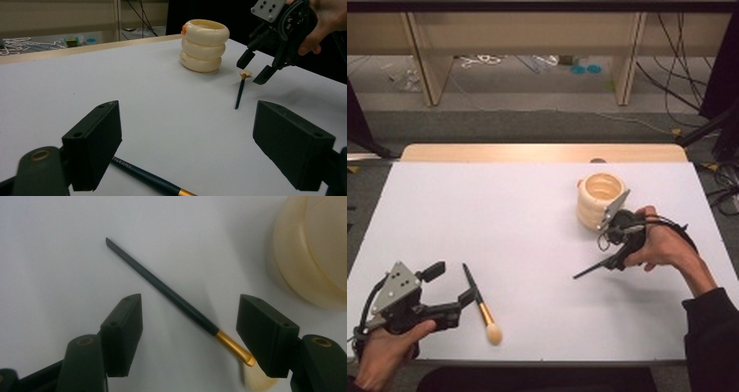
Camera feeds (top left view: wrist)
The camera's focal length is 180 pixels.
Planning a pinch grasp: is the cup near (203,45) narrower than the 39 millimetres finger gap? no
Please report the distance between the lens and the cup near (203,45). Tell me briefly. 370 millimetres from the camera.
